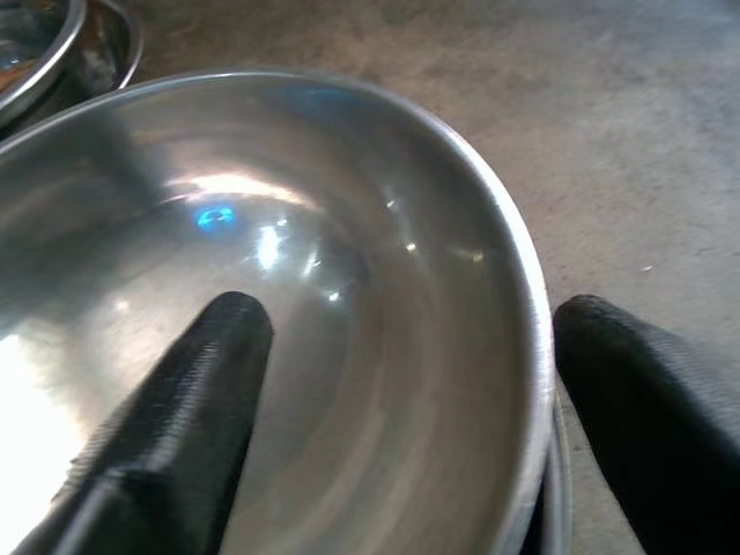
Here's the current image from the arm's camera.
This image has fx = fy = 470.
In camera coordinates, the point at (658, 234) has a depth of 170 millimetres.
Relative to the camera, the point at (598, 456) sits at a depth of 83 millimetres.
Measured from the camera, the farther of the point at (459, 362) and the point at (538, 158) is the point at (538, 158).
The nearer to the camera, of the point at (496, 146) and the point at (82, 430), is the point at (82, 430).
The point at (478, 73) sits 233 millimetres from the camera.
The straight-line distance between the point at (459, 362) and the point at (598, 456) is 37 millimetres.
